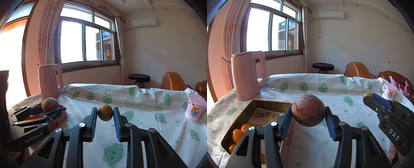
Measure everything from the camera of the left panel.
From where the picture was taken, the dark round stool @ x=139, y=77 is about 1.799 meters away.
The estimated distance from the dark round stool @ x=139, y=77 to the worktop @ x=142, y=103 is 1.686 meters.
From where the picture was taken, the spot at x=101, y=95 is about 0.383 meters away.
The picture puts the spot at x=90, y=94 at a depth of 0.411 meters.
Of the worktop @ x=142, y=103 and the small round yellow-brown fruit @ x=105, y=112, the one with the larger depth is the worktop.
